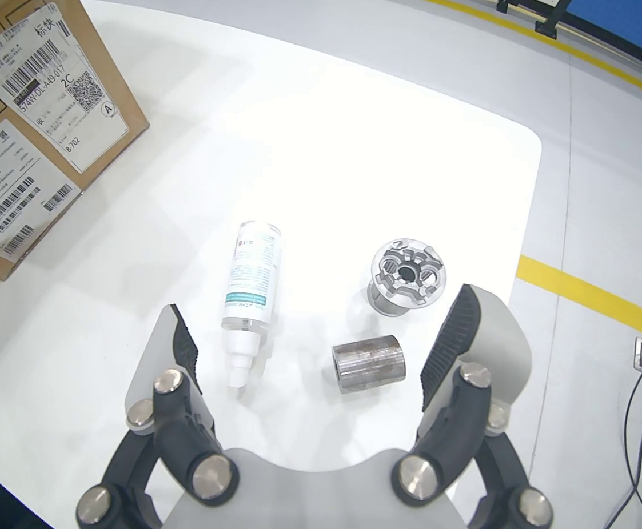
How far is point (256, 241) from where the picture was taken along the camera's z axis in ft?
0.765

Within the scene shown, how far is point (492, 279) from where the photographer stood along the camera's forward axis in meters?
0.265

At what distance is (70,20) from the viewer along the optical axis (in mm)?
213

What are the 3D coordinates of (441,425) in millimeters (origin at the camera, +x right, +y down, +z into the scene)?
(29, 40, 64)

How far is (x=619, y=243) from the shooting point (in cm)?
100.5

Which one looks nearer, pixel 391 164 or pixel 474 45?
pixel 391 164

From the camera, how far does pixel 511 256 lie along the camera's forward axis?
0.901 ft

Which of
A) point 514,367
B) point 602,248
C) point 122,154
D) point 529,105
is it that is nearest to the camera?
point 514,367

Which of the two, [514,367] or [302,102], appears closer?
[514,367]

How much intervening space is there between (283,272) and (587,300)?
3.787 ft

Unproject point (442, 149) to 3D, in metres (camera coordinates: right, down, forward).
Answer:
(0.142, -0.132, 0.323)

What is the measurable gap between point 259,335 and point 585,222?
1.399 m

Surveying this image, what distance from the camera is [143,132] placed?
0.327 m

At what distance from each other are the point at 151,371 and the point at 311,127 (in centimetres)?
31.5

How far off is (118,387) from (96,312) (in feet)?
0.236

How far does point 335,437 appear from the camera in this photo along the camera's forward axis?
0.212m

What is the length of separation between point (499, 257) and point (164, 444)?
12.07 inches

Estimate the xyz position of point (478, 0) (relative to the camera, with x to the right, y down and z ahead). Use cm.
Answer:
(99.2, -168.2, 164.8)

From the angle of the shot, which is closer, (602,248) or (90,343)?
(90,343)

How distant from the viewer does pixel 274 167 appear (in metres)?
0.308

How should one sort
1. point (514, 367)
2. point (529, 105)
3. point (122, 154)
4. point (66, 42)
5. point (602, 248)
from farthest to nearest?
point (529, 105), point (602, 248), point (122, 154), point (66, 42), point (514, 367)

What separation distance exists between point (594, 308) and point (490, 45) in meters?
1.532

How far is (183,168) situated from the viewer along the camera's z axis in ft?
1.007
